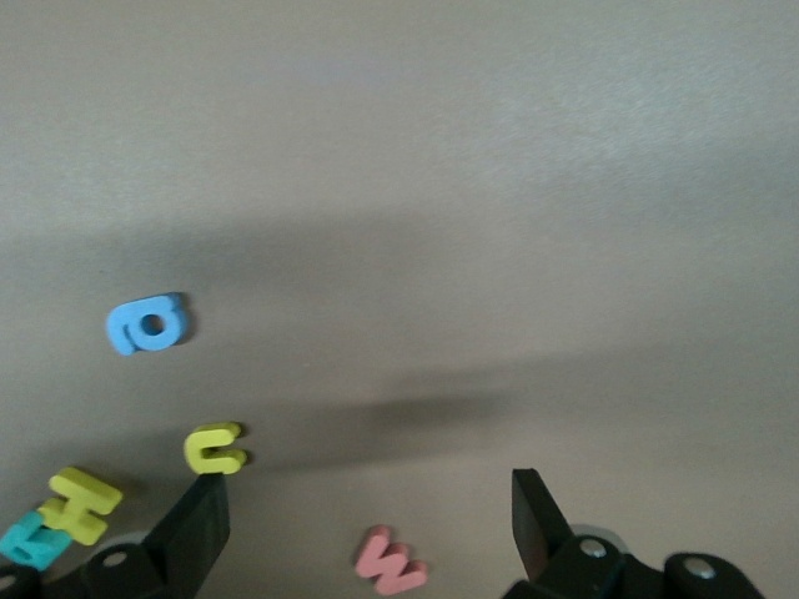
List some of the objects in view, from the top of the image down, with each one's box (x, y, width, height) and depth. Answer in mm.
blue foam letter: [106, 293, 81, 63]; 211 mm
yellow foam letter: [185, 422, 62, 52]; 225 mm
yellow foam letter: [37, 467, 87, 78]; 230 mm
blue foam letter: [0, 512, 72, 60]; 238 mm
pink foam letter: [356, 525, 71, 70]; 233 mm

